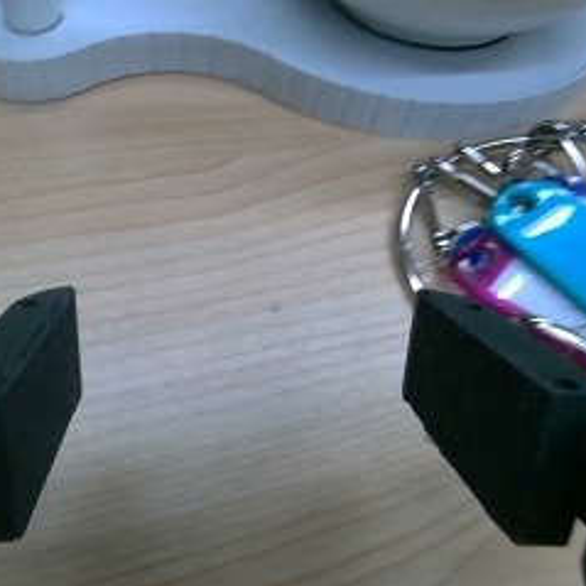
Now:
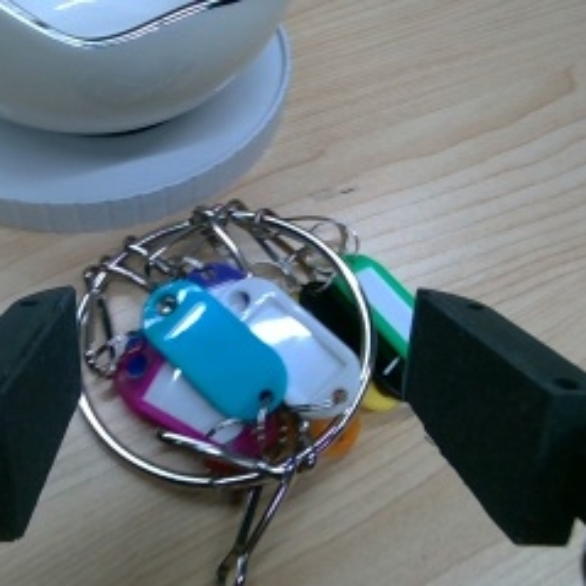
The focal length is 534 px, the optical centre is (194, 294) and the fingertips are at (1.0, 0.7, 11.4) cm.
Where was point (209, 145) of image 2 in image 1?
[541, 72]
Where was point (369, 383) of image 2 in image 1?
out of view
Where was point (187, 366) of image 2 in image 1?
[550, 264]
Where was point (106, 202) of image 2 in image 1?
[441, 104]
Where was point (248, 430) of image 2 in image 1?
out of view
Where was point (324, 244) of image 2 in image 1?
out of view
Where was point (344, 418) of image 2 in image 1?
out of view
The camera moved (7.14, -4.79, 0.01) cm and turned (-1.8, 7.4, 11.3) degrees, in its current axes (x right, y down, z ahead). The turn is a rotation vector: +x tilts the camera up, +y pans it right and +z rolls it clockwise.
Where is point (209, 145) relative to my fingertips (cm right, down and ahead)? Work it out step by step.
Same point in image 1: (541, 72)
Lens distortion: small
Corrected for the turn = (541, 72) rotated by (1.8, -7.4, -11.3) degrees = (407, 13)
Parallax in x = 407 - 209 = 198 px
Pixels from centre = 407 - 194 = 213 px
Depth = (focal length · move right - pixels from centre · move ahead) / parallax = (534 · 7.14 - 213 · 0.01) / 198 = (3812.76 - 2.13) / 198 = 3810.63 / 198 = 19.2 cm
Right of the camera = (x - centre x) · depth / focal length = (209 - 194) · 19.2 / 534 = 0.5 cm
Down from the camera = (y - centre y) · depth / focal length = (145 - 294) · 19.2 / 534 = -5.4 cm
Offset = (right, down, depth) - fingertips = (0.5, -5.4, 19.2) - (1.0, 0.7, 11.4) = (-0.5, -6.1, 7.8) cm
Is that point where the fingertips would close? no
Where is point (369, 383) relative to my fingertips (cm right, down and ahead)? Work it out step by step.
Same point in image 1: out of view, so can't triangulate
Estimated depth ≈ 13.8 cm
Right of the camera = (x - centre x) · depth / focal length = (369 - 194) · 13.8 / 534 = 4.5 cm
Down from the camera = (y - centre y) · depth / focal length = (383 - 294) · 13.8 / 534 = 2.3 cm
Offset = (right, down, depth) - fingertips = (4.5, 2.3, 13.8) - (1.0, 0.7, 11.4) = (3.5, 1.6, 2.4) cm
Is that point where the fingertips would close? no
